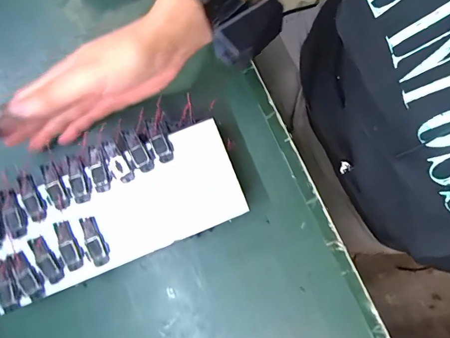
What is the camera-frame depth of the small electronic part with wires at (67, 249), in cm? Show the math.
Edges: (58, 222), (77, 269)
Actual size parallel to the image plane ≈ 3.9 cm
Size in the image = sqrt((77 - 58)^2 + (269 - 222)^2) = 51 px
Focal length ≈ 380 px
Depth = focal length * actual size / size in the image = 380 * 3.9 / 51 = 29.1 cm
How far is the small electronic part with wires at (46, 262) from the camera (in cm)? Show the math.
Edges: (30, 239), (59, 281)
Actual size parallel to the image plane ≈ 3.8 cm
Size in the image = sqrt((59 - 30)^2 + (281 - 239)^2) = 51 px
Depth = focal length * actual size / size in the image = 380 * 3.8 / 51 = 28.3 cm
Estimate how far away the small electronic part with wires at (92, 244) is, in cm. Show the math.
Edges: (83, 218), (104, 264)
Actual size parallel to the image plane ≈ 3.9 cm
Size in the image = sqrt((104 - 83)^2 + (264 - 218)^2) = 51 px
Depth = focal length * actual size / size in the image = 380 * 3.9 / 51 = 29.1 cm
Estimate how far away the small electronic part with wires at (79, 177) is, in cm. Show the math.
Edges: (73, 157), (84, 202)
Actual size parallel to the image plane ≈ 3.7 cm
Size in the image = sqrt((84 - 73)^2 + (202 - 157)^2) = 46 px
Depth = focal length * actual size / size in the image = 380 * 3.7 / 46 = 30.6 cm
